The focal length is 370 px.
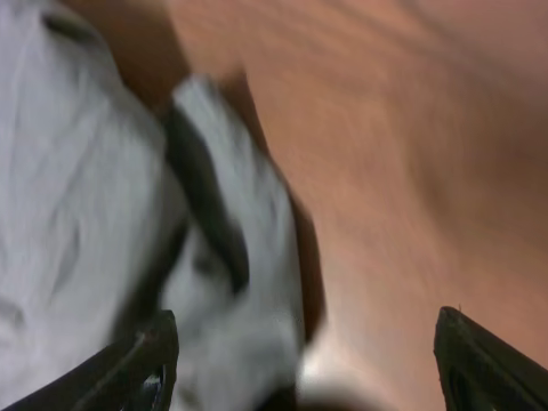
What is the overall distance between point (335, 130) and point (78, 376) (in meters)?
0.188

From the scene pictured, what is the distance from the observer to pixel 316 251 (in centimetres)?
21.9

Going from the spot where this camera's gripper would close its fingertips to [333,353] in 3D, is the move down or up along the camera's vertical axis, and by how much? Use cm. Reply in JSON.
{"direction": "down", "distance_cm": 5.0}

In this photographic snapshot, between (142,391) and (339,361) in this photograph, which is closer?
(142,391)

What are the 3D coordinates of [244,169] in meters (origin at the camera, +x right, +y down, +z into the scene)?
(-0.017, -0.022, 0.229)

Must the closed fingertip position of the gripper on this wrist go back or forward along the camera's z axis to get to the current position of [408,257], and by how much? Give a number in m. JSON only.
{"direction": "forward", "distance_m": 0.107}

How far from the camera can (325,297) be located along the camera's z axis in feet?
0.703

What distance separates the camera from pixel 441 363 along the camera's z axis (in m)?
0.089

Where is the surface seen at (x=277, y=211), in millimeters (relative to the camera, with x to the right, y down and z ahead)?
(3, 4, 224)

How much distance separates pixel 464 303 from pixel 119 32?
11.80 inches

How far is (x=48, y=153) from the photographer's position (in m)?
0.228

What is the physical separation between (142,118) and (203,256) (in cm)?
8.9

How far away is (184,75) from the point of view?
0.263 m

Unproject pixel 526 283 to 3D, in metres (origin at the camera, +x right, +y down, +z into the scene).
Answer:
(0.131, 0.040, 0.180)

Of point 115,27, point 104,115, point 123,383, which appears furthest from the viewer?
point 115,27

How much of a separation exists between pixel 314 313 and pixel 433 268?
0.236 feet

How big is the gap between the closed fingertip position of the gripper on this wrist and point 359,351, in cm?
12.7

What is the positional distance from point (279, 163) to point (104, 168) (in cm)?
10.1

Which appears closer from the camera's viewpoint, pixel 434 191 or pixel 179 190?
pixel 434 191

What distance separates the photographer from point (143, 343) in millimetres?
78

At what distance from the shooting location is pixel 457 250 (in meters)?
0.193

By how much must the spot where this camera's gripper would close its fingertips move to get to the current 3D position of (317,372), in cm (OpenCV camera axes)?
(1.8, 6.2, 11.7)

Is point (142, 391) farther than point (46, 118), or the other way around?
point (46, 118)

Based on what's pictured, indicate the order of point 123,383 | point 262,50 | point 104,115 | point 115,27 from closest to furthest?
1. point 123,383
2. point 104,115
3. point 262,50
4. point 115,27

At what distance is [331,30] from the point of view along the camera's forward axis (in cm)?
22.9

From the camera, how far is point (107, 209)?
21.9 cm

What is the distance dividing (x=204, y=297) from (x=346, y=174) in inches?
4.29
